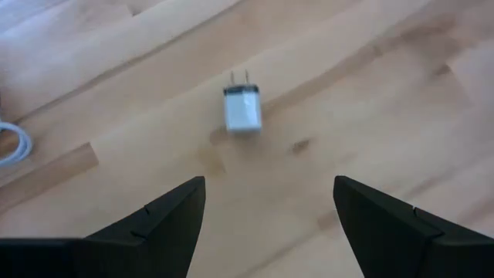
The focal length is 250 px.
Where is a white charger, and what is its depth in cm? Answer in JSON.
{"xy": [243, 110], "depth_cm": 18.9}
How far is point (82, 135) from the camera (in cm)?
21.2
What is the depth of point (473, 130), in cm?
21.6
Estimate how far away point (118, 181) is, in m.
0.209
